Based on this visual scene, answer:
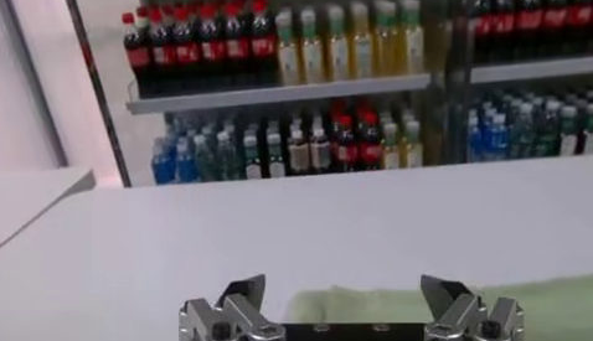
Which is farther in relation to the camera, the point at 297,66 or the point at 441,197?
the point at 297,66

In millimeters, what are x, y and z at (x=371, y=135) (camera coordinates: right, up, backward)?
(233, 106, -1250)

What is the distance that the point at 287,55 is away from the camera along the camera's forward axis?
1.180 m

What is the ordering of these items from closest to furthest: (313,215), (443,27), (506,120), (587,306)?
(587,306) < (313,215) < (443,27) < (506,120)

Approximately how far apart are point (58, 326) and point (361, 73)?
1.057m

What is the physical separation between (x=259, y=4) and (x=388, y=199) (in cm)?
93.1

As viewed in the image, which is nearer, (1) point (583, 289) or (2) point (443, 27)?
(1) point (583, 289)

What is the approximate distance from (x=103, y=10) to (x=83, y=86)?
509 millimetres

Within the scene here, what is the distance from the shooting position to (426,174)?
421 millimetres

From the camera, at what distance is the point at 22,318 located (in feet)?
0.936

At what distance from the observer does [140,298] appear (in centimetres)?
29.0

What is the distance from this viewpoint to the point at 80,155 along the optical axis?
6.792 feet

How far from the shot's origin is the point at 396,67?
3.931ft

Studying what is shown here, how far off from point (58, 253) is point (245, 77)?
3.066 ft

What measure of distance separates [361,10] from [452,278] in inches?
40.24

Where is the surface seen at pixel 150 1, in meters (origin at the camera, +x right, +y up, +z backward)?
(-0.505, 0.585, -1.457)

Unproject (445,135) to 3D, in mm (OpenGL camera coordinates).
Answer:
(445, 103, -1187)

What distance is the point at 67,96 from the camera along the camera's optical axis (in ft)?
6.455

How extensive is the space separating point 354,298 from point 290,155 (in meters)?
1.033

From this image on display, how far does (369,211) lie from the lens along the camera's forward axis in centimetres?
36.8

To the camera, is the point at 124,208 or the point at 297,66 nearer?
the point at 124,208

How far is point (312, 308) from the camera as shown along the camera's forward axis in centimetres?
26.4

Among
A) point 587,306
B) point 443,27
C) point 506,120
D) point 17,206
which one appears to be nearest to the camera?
point 587,306
